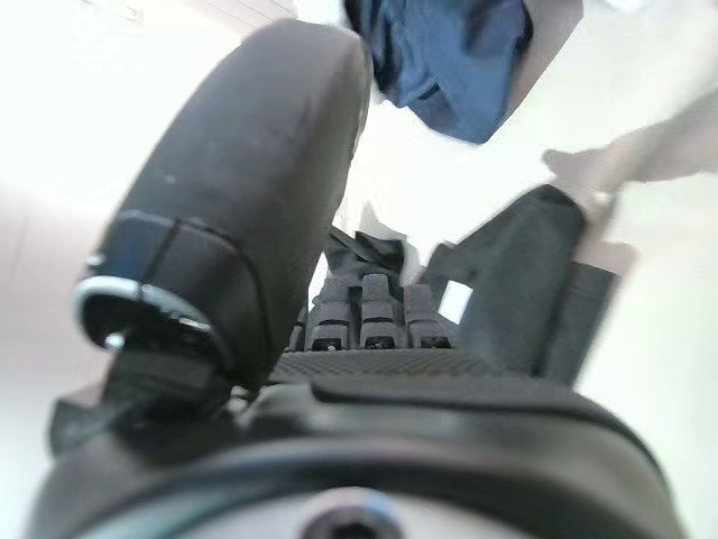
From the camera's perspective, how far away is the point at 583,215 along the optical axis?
0.931ft

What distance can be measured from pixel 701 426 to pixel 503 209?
0.214 m

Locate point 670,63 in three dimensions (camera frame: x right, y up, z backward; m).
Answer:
(0.292, 0.176, -0.286)

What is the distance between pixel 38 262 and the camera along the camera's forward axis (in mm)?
1253

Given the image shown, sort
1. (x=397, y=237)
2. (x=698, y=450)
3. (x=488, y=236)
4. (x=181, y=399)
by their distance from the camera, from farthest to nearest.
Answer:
(x=397, y=237), (x=488, y=236), (x=698, y=450), (x=181, y=399)

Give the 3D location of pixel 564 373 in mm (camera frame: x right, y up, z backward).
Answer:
(172, -79, -252)

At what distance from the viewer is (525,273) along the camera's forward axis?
269mm

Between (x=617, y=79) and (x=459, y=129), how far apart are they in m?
0.141

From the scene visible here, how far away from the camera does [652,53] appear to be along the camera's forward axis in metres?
0.295

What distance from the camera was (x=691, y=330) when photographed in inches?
9.56

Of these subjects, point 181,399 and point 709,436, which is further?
point 709,436

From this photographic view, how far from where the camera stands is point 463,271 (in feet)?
1.068

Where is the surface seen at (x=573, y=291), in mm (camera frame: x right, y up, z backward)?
(185, -19, -261)

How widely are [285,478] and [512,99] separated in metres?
0.432

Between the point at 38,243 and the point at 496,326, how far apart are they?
61.76 inches

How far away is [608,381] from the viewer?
253mm

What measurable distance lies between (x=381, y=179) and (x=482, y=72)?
0.215 meters

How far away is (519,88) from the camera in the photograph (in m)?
0.362

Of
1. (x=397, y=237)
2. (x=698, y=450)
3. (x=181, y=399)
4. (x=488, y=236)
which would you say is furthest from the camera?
(x=397, y=237)

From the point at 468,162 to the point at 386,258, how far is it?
15.5 cm

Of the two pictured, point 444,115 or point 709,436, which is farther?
point 444,115

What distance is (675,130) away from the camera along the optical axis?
274mm
